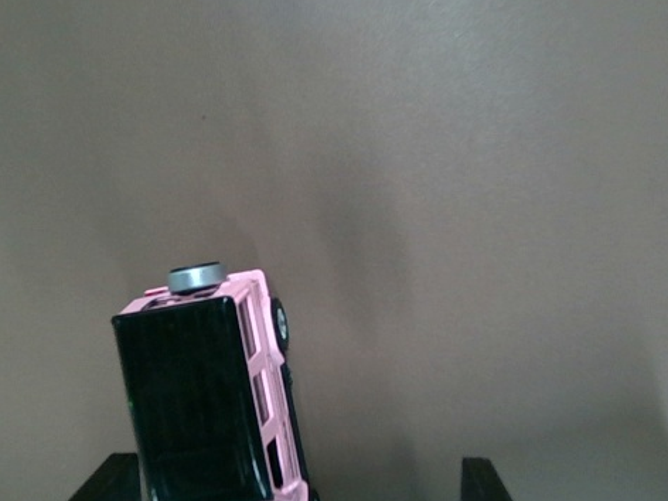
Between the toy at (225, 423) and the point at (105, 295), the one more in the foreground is the toy at (225, 423).
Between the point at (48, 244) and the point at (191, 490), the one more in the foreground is the point at (191, 490).
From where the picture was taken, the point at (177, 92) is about 20.1cm away.
